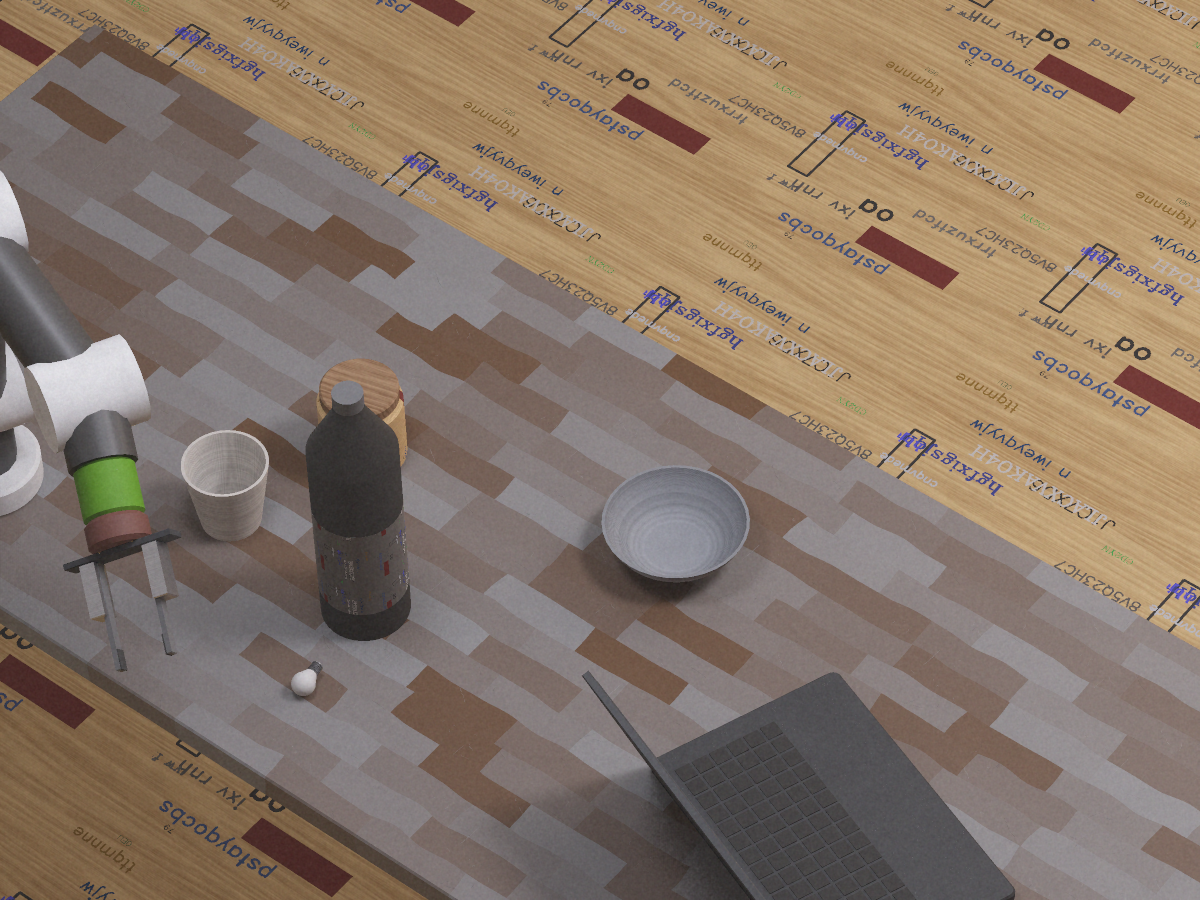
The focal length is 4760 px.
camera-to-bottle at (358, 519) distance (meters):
4.5
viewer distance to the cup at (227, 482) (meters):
4.7
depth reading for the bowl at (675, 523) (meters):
4.7
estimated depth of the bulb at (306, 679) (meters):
4.6
